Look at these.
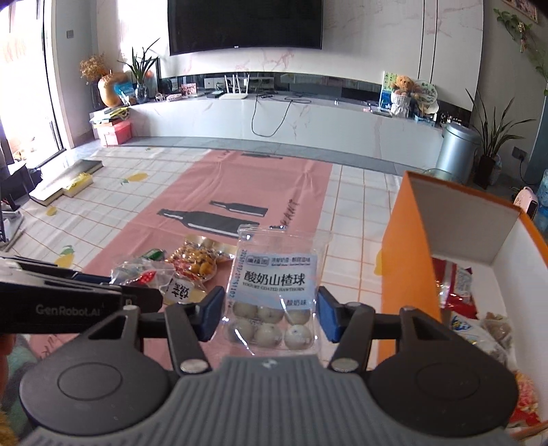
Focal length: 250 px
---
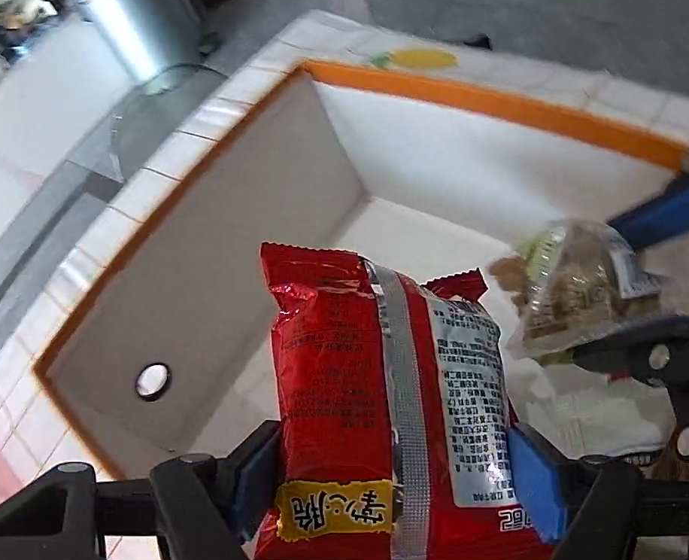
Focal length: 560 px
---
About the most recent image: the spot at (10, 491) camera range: 0.33 metres
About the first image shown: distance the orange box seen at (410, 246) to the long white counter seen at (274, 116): 1.61 metres
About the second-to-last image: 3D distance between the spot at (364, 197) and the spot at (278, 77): 1.65 metres
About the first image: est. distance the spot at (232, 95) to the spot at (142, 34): 1.15 metres
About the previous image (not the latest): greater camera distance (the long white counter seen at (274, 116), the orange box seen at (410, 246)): The long white counter
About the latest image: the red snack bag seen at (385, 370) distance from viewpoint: 0.14 metres
